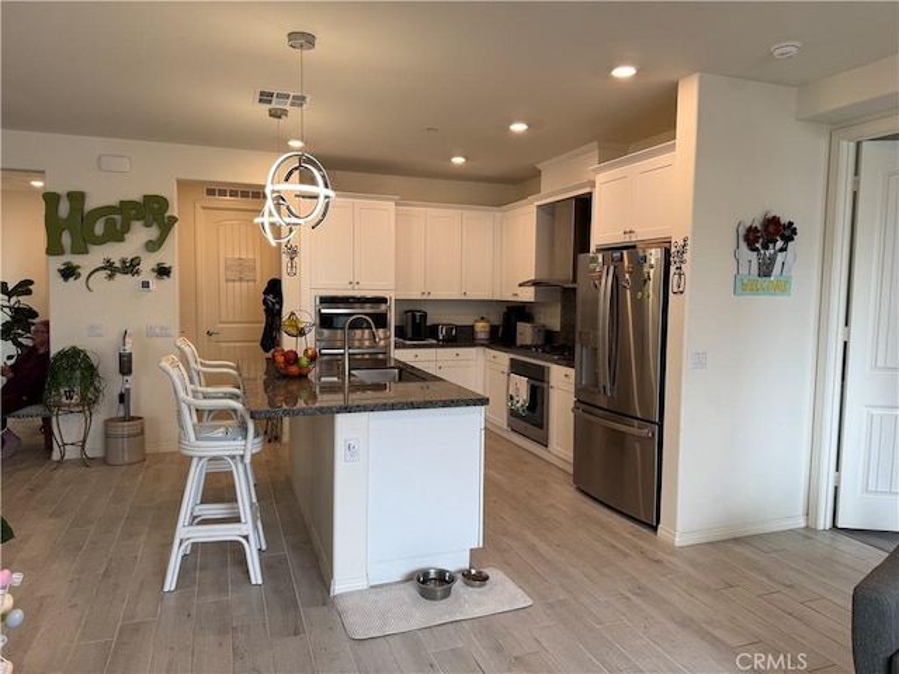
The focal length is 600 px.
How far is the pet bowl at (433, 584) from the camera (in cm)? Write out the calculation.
Edge pixels: (414, 580), (456, 580)
Real size ≈ 19.6 cm
Size in the image = 456 − 414 = 42 px
Distance from the camera = focal length × real size ÷ size in the image = 600 × 19.6 ÷ 42 = 280.0 cm
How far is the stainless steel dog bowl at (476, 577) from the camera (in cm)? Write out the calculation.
Edge pixels: (459, 573), (489, 580)
Real size ≈ 14.8 cm
Size in the image = √((489 − 459)² + (580 − 573)²) = 31 px
Distance from the camera = focal length × real size ÷ size in the image = 600 × 14.8 ÷ 31 = 286.5 cm
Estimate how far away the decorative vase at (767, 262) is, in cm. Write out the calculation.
Edge pixels: (767, 250), (767, 277)
Real size ≈ 15.9 cm
Size in the image = 277 − 250 = 27 px
Distance from the camera = focal length × real size ÷ size in the image = 600 × 15.9 ÷ 27 = 353.3 cm
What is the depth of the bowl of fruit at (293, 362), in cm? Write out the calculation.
Edge pixels: (270, 360), (316, 361)
Real size ≈ 26.7 cm
Size in the image = √((316 − 270)² + (361 − 360)²) = 46 px
Distance from the camera = focal length × real size ÷ size in the image = 600 × 26.7 ÷ 46 = 348.3 cm
